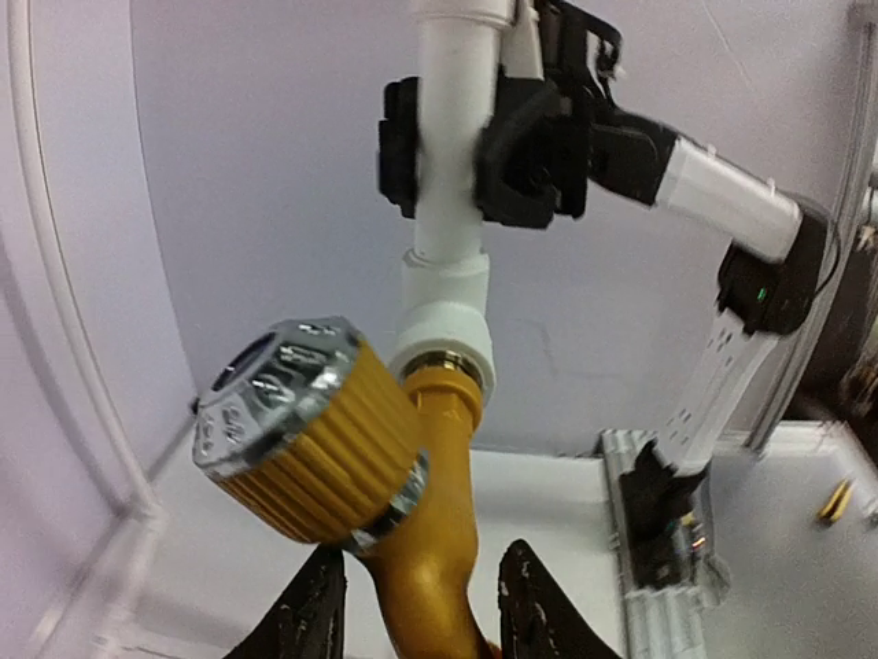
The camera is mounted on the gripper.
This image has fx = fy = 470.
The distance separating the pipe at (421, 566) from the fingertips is 0.6 centimeters.
